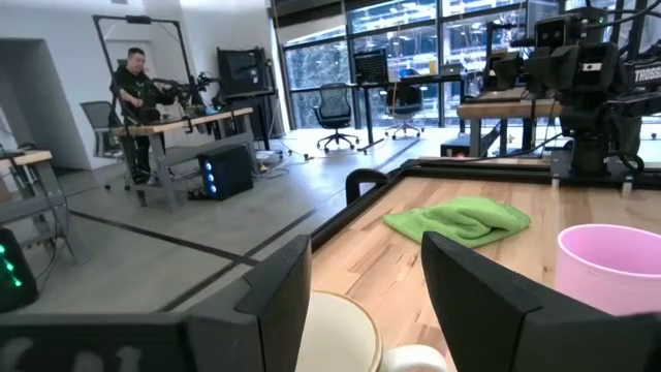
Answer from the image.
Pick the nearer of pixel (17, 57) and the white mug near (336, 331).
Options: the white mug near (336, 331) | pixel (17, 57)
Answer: the white mug near (336, 331)
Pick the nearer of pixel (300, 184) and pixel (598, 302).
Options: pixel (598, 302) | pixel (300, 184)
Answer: pixel (598, 302)
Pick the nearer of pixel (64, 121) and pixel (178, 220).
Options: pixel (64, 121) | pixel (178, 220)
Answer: pixel (178, 220)
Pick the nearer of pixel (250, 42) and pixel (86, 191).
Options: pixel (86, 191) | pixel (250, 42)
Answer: pixel (86, 191)
